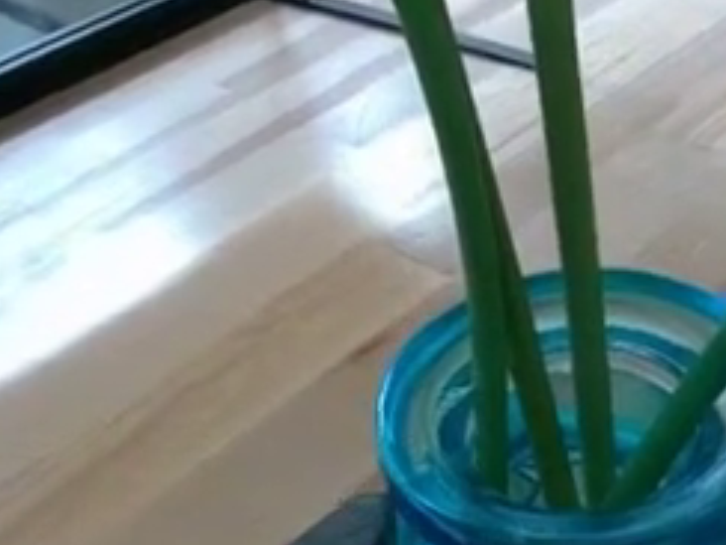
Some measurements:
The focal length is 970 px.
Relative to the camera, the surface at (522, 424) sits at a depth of 11.2cm.
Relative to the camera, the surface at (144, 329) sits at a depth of 34.7cm.
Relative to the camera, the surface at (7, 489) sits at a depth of 29.5cm.
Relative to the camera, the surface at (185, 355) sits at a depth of 33.0cm.
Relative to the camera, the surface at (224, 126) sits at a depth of 46.2cm.
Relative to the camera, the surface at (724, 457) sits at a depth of 10.3cm.
